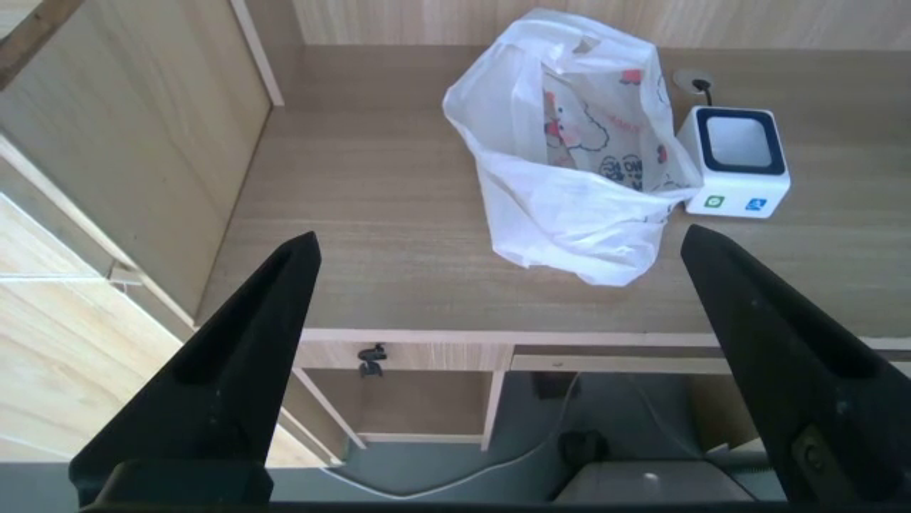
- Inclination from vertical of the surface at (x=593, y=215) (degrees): 35
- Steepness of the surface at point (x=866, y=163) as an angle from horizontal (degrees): 0
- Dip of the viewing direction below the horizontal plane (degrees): 55
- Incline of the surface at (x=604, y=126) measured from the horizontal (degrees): 8
